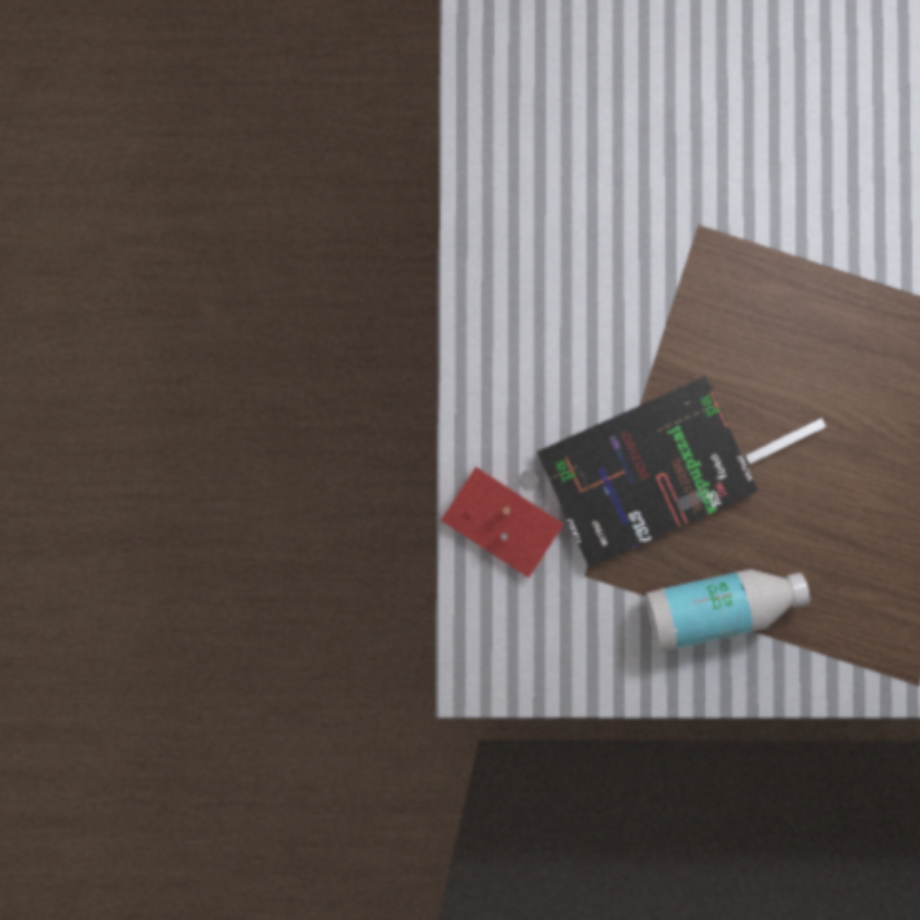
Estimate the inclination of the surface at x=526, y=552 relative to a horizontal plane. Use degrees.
0 deg
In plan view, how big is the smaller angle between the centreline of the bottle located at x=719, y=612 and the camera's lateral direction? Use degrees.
12 deg
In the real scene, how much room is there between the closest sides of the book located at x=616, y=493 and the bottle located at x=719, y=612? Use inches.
1.7 inches
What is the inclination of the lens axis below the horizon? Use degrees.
85 deg
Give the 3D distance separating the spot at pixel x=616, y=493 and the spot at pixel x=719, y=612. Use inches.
5.7 inches
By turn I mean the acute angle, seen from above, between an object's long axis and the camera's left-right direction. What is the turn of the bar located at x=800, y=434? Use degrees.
26 deg
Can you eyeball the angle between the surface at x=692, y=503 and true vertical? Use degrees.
90 deg
